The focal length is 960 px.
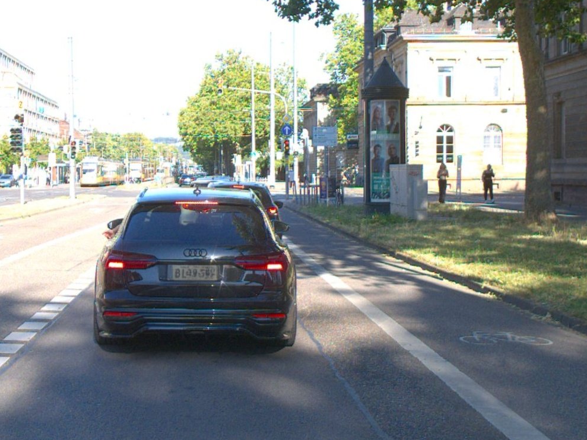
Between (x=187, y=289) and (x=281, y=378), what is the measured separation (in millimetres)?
1148

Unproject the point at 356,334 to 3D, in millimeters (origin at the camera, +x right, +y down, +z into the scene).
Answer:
(624, 1100, 9784)

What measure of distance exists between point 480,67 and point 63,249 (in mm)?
52632

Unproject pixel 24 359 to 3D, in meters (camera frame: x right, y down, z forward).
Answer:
(-2.31, 1.15, 8.14)

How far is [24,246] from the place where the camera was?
2031 cm

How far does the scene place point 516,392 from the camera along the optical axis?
7170mm

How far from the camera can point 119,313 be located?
8098mm

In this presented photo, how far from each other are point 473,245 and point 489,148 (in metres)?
50.1

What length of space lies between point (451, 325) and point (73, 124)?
1750 inches

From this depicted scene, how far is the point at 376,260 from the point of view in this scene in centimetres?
1919

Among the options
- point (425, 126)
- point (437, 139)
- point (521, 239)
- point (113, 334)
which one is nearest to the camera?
point (113, 334)

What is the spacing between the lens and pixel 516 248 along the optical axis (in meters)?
18.5

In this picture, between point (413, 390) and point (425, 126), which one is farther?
point (425, 126)

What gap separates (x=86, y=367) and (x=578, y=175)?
3103 centimetres

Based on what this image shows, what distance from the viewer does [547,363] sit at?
27.6ft

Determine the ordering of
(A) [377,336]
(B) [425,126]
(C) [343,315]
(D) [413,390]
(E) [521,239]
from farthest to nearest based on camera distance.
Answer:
(B) [425,126], (E) [521,239], (C) [343,315], (A) [377,336], (D) [413,390]

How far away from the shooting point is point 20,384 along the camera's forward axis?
7158 mm

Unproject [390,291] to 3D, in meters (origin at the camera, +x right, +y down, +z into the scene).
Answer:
(1.35, 0.95, 13.72)

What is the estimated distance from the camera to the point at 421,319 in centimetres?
1092

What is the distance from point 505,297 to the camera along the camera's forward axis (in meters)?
13.0

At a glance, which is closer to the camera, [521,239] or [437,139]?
[521,239]

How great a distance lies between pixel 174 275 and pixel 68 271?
7725 mm
